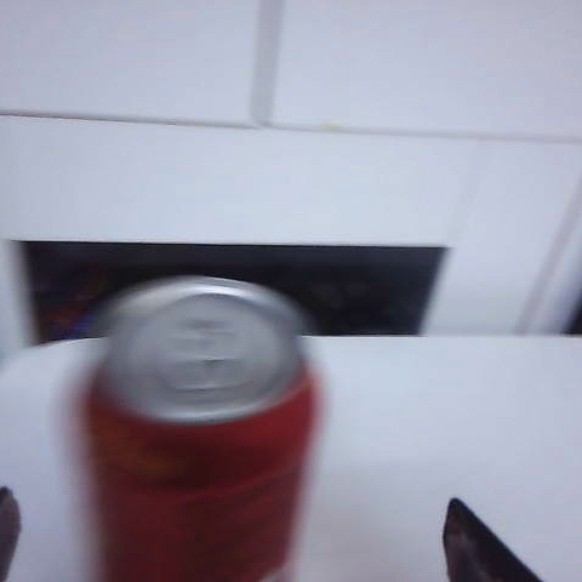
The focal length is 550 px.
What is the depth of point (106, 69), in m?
0.269
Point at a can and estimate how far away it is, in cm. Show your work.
Location: (201, 403)
Edge pixels: (89, 429), (312, 429)
Span in pixels = 312 - 89 = 223 px
True span ≈ 5.6 cm
Distance from the camera = focal length * true span / span in pixels = 550 * 5.6 / 223 = 13.8 cm
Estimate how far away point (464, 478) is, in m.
0.263
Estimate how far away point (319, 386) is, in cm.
30.3
